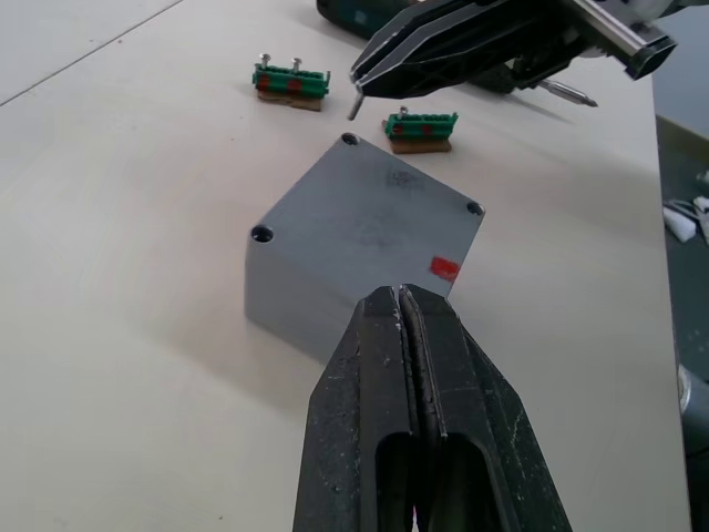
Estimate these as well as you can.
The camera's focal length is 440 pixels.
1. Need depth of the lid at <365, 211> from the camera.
~6.5 in
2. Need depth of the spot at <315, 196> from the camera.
~6.4 in
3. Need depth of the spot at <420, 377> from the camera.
~2.6 in
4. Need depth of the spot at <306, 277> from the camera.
~5.7 in
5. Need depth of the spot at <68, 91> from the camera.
~9.2 in
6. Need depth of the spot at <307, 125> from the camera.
~10.6 in
